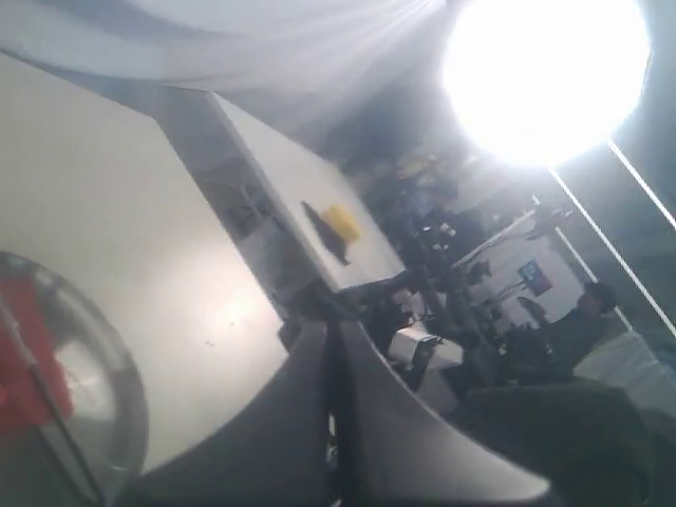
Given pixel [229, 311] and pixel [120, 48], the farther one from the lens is pixel [120, 48].
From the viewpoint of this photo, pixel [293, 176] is 1.84 metres away.
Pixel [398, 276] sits 1.86 metres from the camera.
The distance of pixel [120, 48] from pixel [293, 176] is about 0.70 metres.
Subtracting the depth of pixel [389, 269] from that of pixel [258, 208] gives -0.50 metres.
